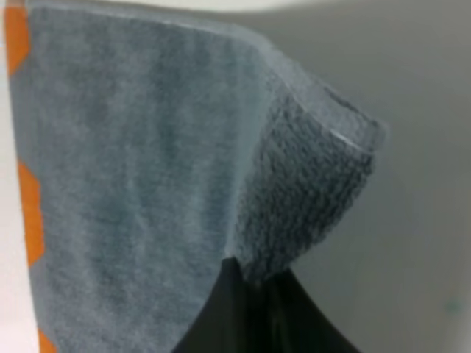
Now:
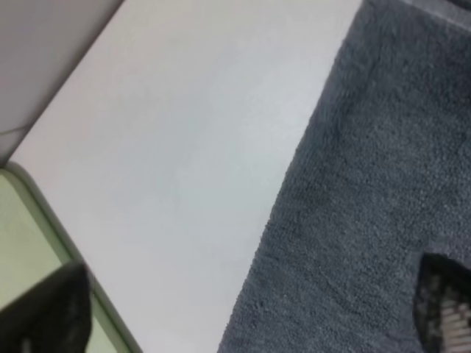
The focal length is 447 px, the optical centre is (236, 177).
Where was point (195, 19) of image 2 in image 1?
out of view
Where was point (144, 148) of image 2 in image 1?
out of view
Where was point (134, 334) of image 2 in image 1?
out of view
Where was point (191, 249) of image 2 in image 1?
out of view
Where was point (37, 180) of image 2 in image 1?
out of view
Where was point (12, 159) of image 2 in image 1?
out of view
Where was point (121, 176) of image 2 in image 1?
out of view
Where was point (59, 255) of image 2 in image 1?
out of view
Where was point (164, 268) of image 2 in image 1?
out of view
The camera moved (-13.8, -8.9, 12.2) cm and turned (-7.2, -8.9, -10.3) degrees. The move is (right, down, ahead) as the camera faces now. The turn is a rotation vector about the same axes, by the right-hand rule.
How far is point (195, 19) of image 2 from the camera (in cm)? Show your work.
In image 1: out of view, so can't triangulate
Estimated depth ≈ 22.7 cm
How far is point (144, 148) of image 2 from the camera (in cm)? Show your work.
In image 1: out of view, so can't triangulate
Estimated depth ≈ 27.6 cm
